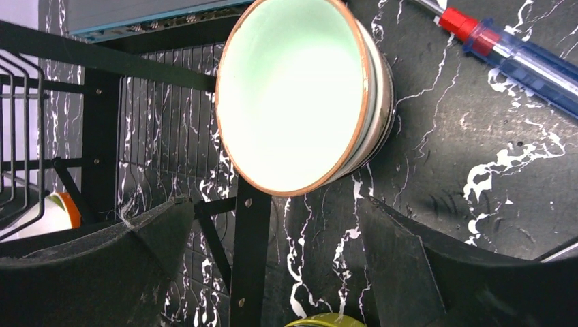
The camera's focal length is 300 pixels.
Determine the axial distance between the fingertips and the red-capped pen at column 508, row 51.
around 8.9 cm
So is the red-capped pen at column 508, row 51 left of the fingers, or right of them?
right
